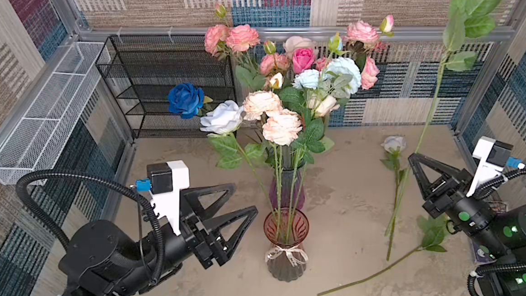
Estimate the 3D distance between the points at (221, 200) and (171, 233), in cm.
10.4
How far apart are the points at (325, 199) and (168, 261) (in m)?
0.659
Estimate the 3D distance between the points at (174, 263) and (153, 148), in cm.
80.3
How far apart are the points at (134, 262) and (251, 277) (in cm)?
55.3
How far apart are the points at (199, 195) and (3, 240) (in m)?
0.490
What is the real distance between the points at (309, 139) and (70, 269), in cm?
45.9
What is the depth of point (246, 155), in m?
0.696
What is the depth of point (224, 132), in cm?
64.6
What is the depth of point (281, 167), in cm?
71.5
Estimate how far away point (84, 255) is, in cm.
37.4
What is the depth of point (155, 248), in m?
0.445
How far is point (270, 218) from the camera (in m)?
0.767
